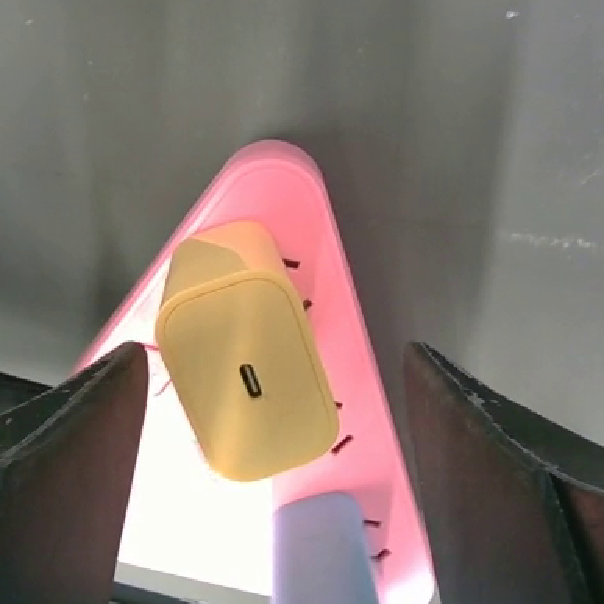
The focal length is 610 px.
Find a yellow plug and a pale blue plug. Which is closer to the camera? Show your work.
Yellow plug: at (247, 367), depth ≈ 12.3 cm
Pale blue plug: at (330, 572), depth ≈ 15.2 cm
Comparison: 12.3 < 15.2
Answer: yellow plug
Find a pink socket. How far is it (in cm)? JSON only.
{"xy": [277, 181], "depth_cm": 14.7}
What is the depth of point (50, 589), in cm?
8.7
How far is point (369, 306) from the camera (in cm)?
18.9
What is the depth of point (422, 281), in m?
0.181
